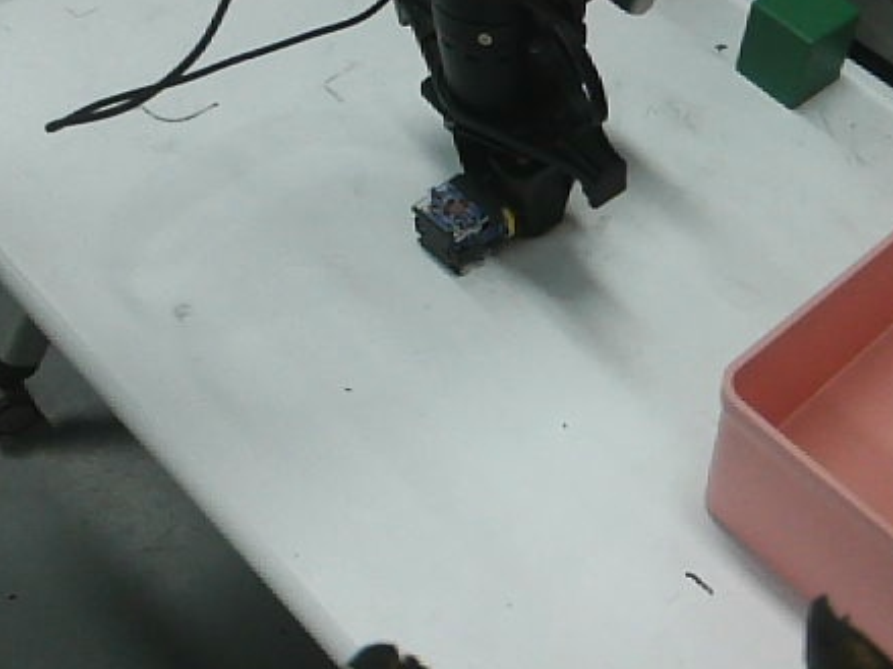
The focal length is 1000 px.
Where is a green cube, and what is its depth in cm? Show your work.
Position in the image: (798, 33)
Edges: (747, 22), (843, 58)
Size in the image = sqrt((843 - 747)^2 + (58 - 22)^2) = 103 px
Actual size ≈ 6.2 cm
Depth = focal length * actual size / size in the image = 1000 * 6.2 / 103 = 60.2 cm
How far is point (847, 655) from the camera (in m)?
0.10
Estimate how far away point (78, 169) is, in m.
0.54
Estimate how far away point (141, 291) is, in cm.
50.4
